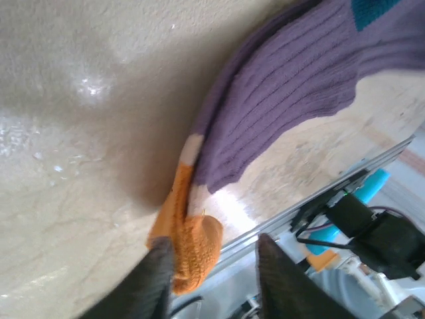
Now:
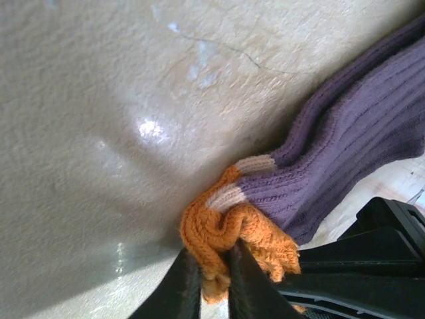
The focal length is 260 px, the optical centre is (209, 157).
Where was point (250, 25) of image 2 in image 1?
out of view
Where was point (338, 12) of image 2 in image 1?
out of view
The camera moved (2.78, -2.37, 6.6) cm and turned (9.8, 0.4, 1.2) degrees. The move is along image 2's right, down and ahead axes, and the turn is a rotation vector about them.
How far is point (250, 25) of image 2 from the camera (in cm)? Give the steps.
Same point in image 1: out of view, so can't triangulate
Estimated depth: about 6.1 cm
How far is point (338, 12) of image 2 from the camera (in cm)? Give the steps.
Same point in image 1: out of view, so can't triangulate
Estimated depth: about 7.7 cm
